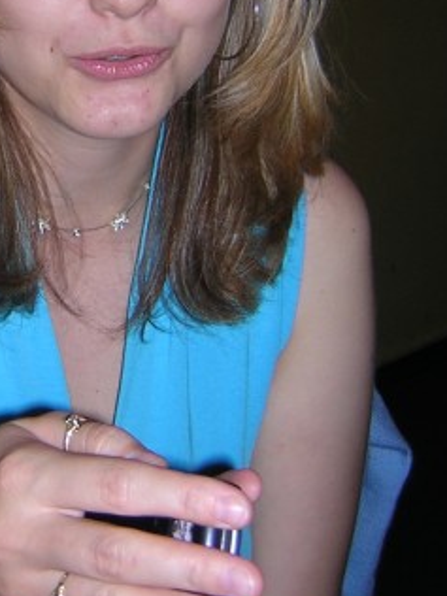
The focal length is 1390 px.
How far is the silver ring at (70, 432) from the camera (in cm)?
54.0
